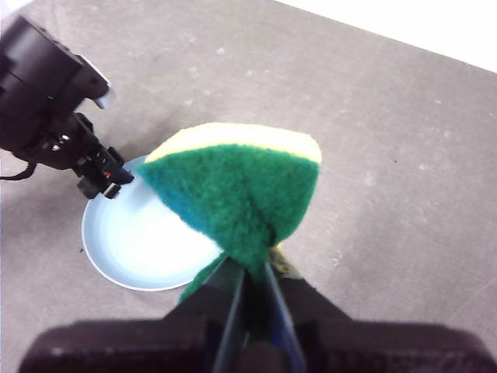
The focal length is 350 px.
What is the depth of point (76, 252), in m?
0.453
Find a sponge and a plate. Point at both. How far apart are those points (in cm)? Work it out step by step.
Sponge: pixel (238, 182), depth ≈ 11.1 cm
Plate: pixel (138, 244), depth ≈ 45.5 cm
Gap in the image plane ≈ 16.5 cm
Depth gap = 45.5 - 11.1 = 34.4 cm
Distance = √(gap in the image plane² + depth gap²) = √(16.5² + 34.4²) = 38.2 cm
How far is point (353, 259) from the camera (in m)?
0.450
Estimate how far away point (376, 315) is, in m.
0.415
